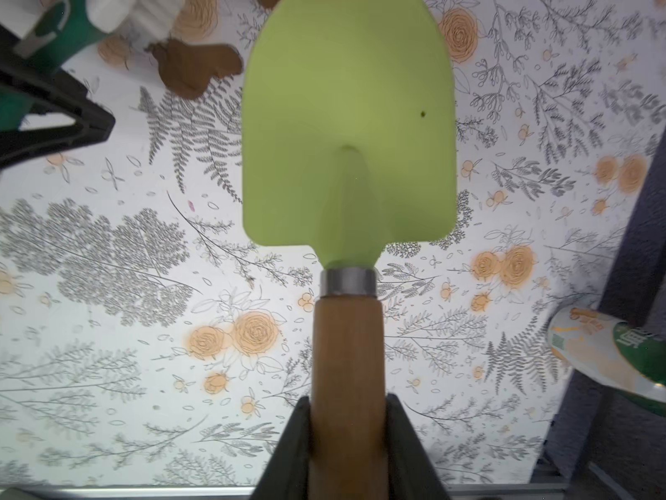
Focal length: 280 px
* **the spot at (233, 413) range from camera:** 26.9 centimetres
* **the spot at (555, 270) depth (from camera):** 31.2 centimetres
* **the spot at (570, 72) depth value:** 27.1 centimetres
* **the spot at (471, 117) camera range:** 26.0 centimetres
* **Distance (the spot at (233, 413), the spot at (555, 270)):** 37.6 centimetres
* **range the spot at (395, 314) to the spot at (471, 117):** 19.2 centimetres
